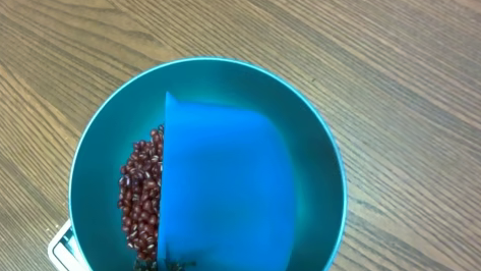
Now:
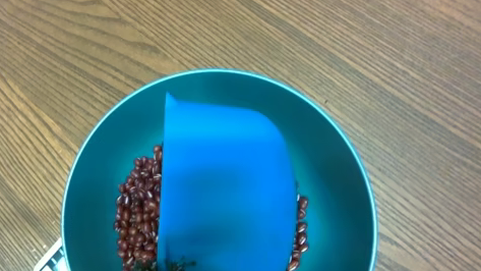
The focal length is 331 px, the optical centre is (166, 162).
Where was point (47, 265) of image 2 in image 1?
[60, 242]
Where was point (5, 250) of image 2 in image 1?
[22, 230]
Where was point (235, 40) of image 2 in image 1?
[226, 24]
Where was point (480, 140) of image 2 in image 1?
[461, 110]
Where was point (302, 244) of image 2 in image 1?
hidden
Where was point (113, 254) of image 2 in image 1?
[118, 229]
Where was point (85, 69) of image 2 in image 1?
[86, 60]
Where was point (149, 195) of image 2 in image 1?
[148, 175]
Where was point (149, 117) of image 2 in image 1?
[144, 104]
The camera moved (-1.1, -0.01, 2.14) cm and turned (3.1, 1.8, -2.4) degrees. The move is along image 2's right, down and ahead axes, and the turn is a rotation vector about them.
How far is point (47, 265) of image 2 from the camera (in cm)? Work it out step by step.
In image 1: (60, 242)
Lens distortion: small
With the camera's turn undone = (60, 242) rotated by (-3.1, -1.8, 2.4) degrees = (43, 257)
Parallax in y = 257 - 265 = -8 px, too small to triangulate
Depth by eye ~ 27.6 cm
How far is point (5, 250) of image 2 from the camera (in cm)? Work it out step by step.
In image 1: (22, 230)
Lens distortion: small
With the camera's turn undone = (22, 230) rotated by (-3.1, -1.8, 2.4) degrees = (4, 244)
Parallax in y = 244 - 250 = -6 px, too small to triangulate
Depth by eye ~ 30.3 cm
